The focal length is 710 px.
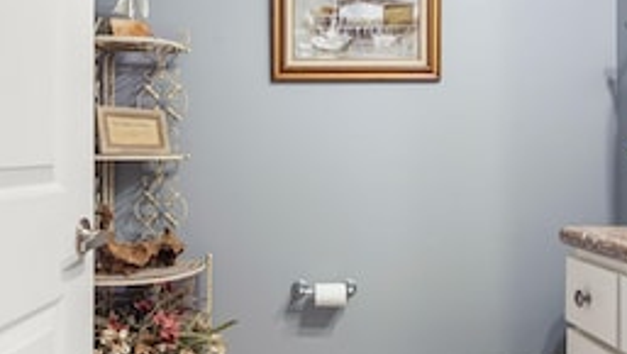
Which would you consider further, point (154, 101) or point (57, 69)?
point (154, 101)

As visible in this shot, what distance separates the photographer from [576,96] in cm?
242

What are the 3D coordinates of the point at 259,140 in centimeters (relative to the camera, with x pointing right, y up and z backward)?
(-19, 13, -239)

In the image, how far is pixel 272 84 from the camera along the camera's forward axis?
7.81 feet

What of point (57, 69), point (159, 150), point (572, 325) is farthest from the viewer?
point (159, 150)

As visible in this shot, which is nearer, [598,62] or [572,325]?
[572,325]

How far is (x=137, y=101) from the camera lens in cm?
236

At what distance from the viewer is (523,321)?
244 cm

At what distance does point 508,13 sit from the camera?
2.40 m

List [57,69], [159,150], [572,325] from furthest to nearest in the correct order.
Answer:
[159,150] > [572,325] > [57,69]

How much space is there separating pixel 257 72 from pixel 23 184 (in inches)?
58.8

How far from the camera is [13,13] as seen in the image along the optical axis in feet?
2.94

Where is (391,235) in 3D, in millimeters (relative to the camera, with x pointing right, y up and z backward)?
(256, -193, -2418)

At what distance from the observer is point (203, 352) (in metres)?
2.23

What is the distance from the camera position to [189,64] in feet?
7.74

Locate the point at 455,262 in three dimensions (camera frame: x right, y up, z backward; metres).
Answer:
(0.47, -0.28, -2.43)

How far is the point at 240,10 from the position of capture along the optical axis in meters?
2.36

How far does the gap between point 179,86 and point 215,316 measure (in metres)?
0.79

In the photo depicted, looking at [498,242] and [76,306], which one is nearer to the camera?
[76,306]

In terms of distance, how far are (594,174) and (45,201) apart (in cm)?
196

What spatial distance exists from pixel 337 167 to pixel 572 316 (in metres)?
1.01

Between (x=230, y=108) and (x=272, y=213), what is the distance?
38 cm

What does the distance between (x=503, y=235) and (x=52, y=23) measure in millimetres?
1802
